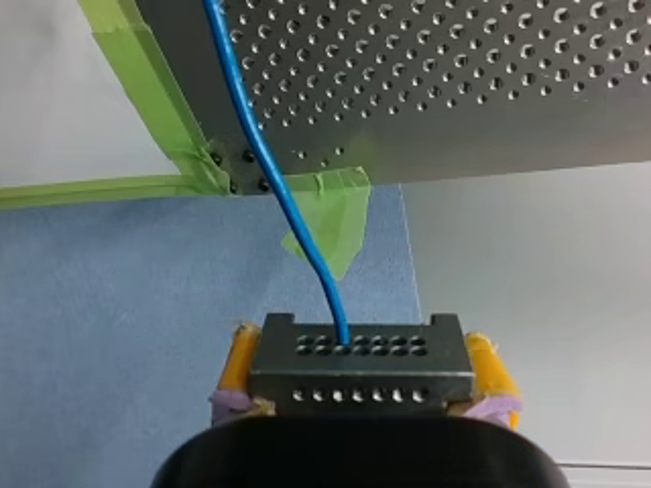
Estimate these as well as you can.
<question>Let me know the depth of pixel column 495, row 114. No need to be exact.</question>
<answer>It's about 16 in away.</answer>
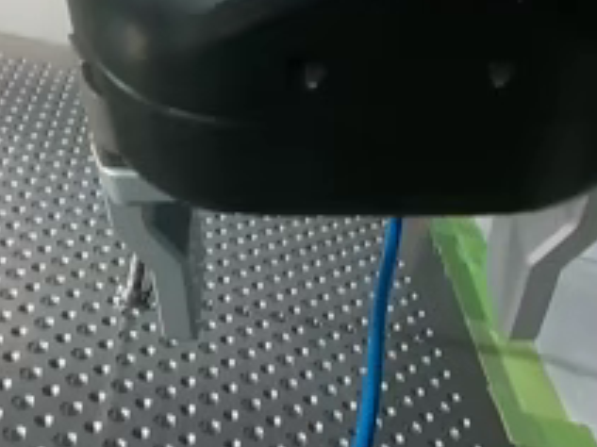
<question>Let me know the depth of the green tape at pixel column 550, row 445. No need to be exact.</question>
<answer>It's about 17 in away.</answer>
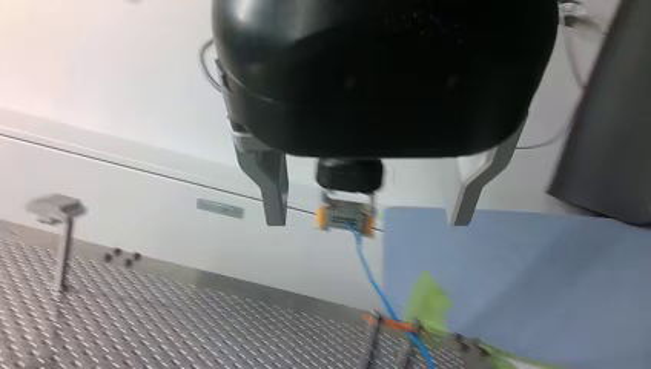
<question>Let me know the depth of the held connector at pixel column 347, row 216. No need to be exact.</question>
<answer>It's about 20 in away.</answer>
